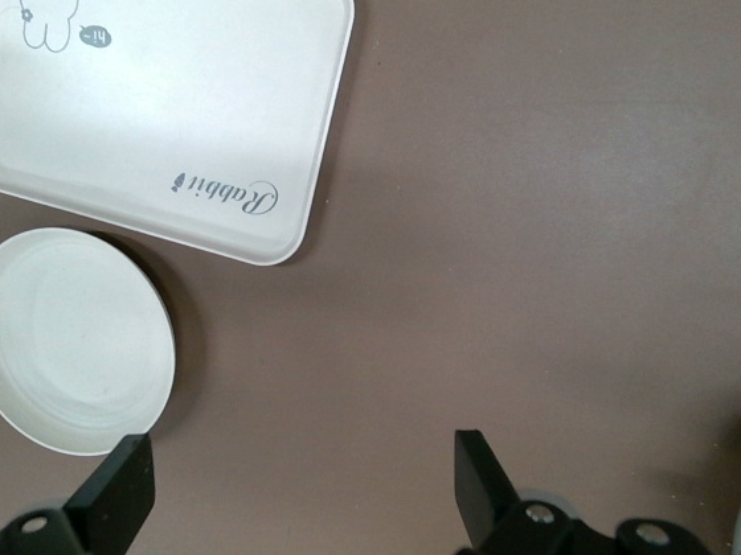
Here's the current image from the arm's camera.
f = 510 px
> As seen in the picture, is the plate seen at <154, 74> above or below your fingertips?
Above.
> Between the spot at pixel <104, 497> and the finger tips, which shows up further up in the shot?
The finger tips.
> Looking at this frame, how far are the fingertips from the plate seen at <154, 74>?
Approximately 33.3 centimetres.
